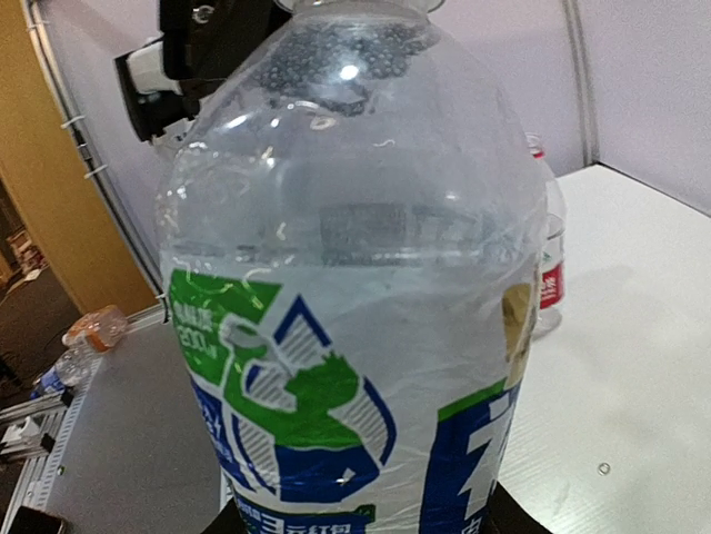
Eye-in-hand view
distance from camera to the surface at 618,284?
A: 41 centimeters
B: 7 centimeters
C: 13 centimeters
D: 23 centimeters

A: 41 centimeters

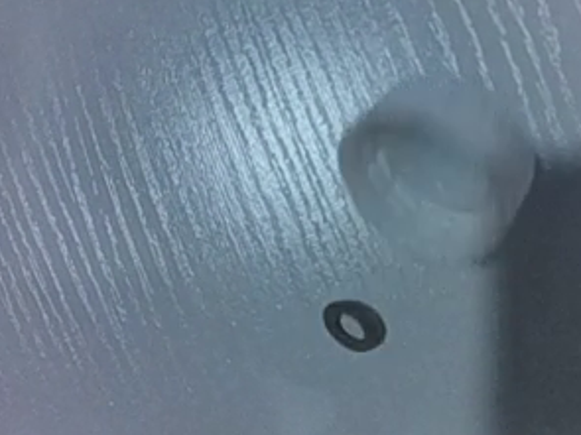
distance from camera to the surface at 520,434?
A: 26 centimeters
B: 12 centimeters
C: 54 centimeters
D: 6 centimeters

B: 12 centimeters

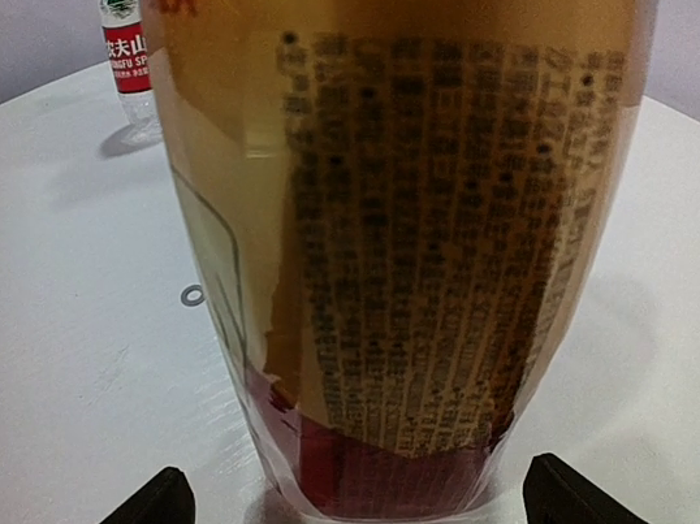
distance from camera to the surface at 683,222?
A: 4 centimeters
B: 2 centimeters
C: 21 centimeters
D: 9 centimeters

C: 21 centimeters

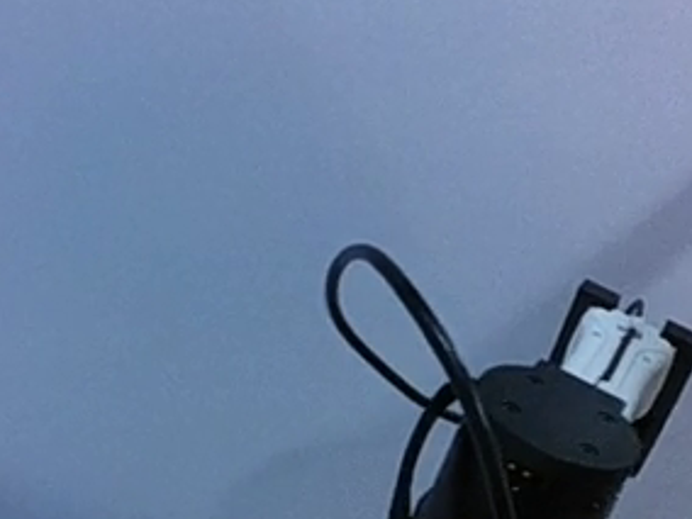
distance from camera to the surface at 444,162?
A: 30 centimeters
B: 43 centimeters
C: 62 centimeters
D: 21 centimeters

C: 62 centimeters

